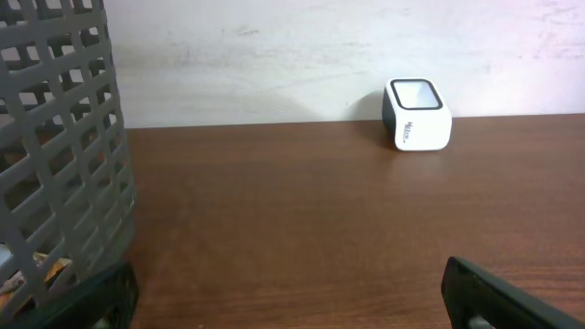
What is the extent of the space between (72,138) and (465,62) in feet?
2.07

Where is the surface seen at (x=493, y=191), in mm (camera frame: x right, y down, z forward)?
(274, 37, 422)

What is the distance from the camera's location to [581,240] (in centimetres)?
34.1

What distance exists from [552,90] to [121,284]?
0.81 metres

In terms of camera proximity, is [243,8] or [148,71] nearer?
[243,8]

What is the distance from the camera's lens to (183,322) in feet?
0.87

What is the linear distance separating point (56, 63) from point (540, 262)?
451 millimetres

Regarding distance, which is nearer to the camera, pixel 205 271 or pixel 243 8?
pixel 205 271

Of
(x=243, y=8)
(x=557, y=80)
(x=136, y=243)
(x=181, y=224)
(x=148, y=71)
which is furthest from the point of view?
(x=557, y=80)

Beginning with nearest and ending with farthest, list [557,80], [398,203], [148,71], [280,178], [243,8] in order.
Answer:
[398,203] < [280,178] < [243,8] < [148,71] < [557,80]

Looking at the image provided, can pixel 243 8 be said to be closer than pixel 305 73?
Yes

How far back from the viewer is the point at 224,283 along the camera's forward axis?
29.9cm

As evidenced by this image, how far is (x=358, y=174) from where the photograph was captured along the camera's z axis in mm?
462

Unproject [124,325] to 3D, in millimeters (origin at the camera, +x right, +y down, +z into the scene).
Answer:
(-48, 46, 88)

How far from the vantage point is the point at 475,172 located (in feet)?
1.52

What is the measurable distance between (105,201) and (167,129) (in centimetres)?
35.3

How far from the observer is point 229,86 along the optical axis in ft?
1.94

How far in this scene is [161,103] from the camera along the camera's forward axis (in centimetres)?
60.3

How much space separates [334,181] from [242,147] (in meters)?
0.18

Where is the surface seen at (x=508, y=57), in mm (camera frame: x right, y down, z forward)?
(408, -202, 586)

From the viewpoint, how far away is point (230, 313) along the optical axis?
0.891 feet

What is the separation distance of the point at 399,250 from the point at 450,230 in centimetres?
7.4

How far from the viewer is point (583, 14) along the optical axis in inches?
21.82
